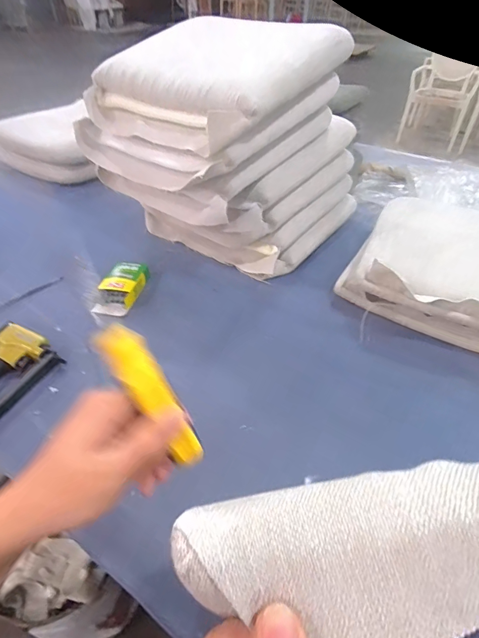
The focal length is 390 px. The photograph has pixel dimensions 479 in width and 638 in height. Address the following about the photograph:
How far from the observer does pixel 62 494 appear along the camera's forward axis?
268 millimetres

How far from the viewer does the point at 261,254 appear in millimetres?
921

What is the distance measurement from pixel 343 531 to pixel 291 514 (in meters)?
0.022

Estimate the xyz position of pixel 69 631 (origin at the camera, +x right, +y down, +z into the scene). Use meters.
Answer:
(-0.373, 0.685, 0.852)

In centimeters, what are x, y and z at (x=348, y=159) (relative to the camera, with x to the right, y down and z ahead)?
(28.9, -42.4, 103.1)

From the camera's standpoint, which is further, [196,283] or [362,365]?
[196,283]

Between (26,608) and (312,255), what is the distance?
3.361 feet

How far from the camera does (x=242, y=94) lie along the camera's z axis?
2.197ft

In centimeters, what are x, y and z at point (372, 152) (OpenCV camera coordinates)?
(70.0, -87.2, 203.7)

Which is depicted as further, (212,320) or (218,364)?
(212,320)

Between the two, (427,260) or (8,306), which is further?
(8,306)

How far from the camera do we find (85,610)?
861 millimetres

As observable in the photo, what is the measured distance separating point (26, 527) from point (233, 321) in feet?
1.845

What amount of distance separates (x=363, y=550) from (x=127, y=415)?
0.171 meters

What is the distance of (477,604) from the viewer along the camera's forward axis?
0.482 ft

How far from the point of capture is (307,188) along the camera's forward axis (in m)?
0.925

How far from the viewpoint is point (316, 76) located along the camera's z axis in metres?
0.769

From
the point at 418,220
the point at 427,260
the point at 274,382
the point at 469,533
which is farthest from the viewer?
the point at 418,220

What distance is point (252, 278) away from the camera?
91.9 cm

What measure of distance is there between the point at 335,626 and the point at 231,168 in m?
0.682

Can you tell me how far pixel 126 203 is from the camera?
1.163 metres

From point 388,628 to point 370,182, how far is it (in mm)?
1762

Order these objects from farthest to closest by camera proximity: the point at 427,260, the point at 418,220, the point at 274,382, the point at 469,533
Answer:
the point at 418,220, the point at 427,260, the point at 274,382, the point at 469,533
